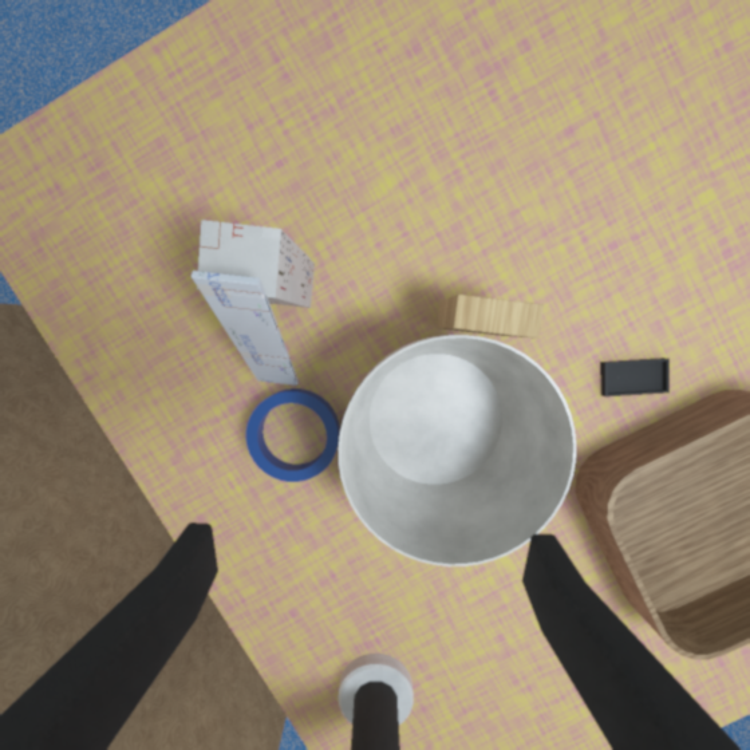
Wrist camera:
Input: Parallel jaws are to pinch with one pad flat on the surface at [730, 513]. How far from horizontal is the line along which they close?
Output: approx. 90 deg
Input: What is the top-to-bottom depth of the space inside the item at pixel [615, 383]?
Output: approx. 0.8 cm
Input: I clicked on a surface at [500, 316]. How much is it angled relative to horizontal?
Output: approx. 0 deg
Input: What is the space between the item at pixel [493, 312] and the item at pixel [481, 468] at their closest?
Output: approx. 0.5 cm
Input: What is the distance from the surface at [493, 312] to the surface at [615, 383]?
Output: approx. 21.2 cm
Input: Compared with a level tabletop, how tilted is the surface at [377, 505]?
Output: approx. 85 deg
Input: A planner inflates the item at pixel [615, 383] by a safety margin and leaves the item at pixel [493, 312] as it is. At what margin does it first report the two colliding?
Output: approx. 11.4 cm
